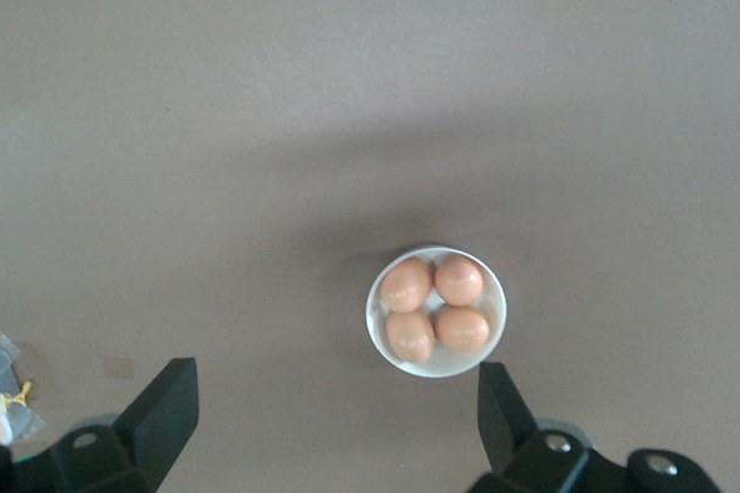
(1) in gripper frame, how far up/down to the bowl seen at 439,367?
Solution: Down: 0.121 meters
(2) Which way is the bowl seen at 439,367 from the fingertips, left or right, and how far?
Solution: Right: 0.071 meters
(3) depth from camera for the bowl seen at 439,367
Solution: 0.425 meters
